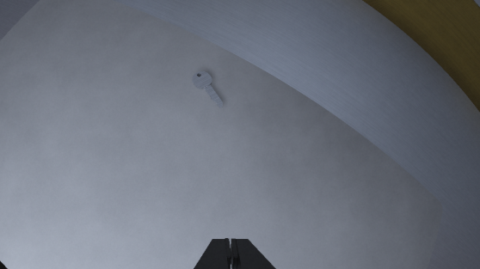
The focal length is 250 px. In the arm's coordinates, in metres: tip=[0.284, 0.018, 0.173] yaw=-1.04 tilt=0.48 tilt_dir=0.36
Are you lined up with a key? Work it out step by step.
Key: at (206, 85)
Going straight down, the gripper lands at: (209, 234)
Error right in the image ≈ -0.007 m
Error up in the image ≈ 0.139 m
Image right, in the arm's axes = (cos(yaw), sin(yaw)) = (cos(-1.04), sin(-1.04)) = (0.506, -0.862)
Image up, in the arm's axes = (-sin(yaw), cos(yaw)) = (0.862, 0.506)
Move = error right × image right + error up × image up = -0.007 × (0.506, -0.862) + 0.139 × (0.862, 0.506) = (0.116, 0.076) m
Goal = tip + move = (0.284, 0.018) + (0.116, 0.076) = (0.400, 0.094) m
Length of the move = √(0.116² + 0.076²) = 0.139 m
Lined up (within 0.02 m)? 0.139 ≥ 0.02, so no
